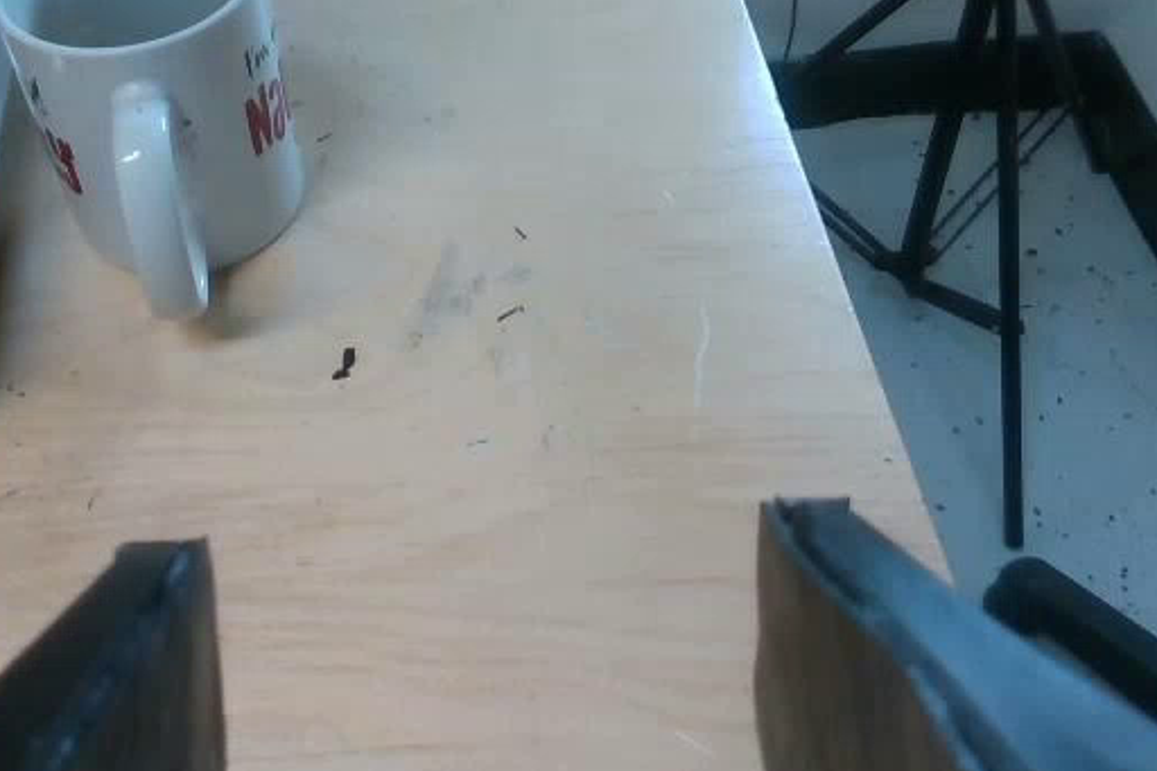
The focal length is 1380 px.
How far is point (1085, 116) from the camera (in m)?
1.481
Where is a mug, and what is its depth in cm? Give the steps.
Pixel: (233, 157)
Endpoints: (36, 133), (284, 80)
Size in the image = sqrt((284 - 36)^2 + (133 - 80)^2) = 254 px
True size ≈ 7.9 cm
Distance = focal length * true size / size in the image = 1380 * 7.9 / 254 = 42.9 cm
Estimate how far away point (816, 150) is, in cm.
154.4
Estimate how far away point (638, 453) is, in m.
0.406
